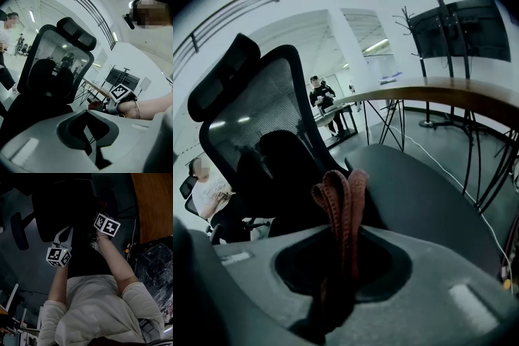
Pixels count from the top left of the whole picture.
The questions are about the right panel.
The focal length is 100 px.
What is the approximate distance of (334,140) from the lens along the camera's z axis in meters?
1.97

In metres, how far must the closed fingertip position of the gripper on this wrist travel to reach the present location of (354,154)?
0.11

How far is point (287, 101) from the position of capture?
0.25 metres

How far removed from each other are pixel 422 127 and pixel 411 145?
545 mm

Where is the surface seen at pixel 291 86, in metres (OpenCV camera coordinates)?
(-0.162, -0.259, 0.229)

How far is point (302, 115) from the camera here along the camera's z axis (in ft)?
0.88

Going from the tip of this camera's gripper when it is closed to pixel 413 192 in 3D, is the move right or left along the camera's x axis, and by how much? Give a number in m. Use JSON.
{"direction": "right", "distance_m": 0.071}

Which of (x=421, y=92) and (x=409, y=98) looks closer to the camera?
(x=421, y=92)

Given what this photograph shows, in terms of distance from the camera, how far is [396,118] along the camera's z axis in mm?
1759

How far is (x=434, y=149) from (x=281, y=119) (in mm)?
1353

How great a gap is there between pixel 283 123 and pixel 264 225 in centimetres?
151.5

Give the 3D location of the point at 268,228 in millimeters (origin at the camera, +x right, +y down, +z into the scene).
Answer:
(-1015, 714, 1044)

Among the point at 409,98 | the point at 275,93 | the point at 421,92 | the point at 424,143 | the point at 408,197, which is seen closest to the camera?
the point at 408,197

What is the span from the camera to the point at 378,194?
0.10m

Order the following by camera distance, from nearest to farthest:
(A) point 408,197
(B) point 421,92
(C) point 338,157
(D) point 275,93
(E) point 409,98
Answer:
(A) point 408,197 < (B) point 421,92 < (E) point 409,98 < (D) point 275,93 < (C) point 338,157

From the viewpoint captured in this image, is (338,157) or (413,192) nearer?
(413,192)

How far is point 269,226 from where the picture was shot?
1040 millimetres

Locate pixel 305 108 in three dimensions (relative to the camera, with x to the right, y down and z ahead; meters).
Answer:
(-0.119, -0.187, 0.257)

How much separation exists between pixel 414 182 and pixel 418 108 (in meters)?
2.52

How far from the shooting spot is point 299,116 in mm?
270

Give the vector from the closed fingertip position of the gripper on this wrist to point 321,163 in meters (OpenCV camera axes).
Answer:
(-0.079, -0.085, 0.239)

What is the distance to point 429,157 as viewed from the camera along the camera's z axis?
869 millimetres

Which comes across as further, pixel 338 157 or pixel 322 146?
pixel 338 157

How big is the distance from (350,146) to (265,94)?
1.47 meters

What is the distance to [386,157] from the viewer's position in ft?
0.45

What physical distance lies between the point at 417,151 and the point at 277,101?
4.168ft
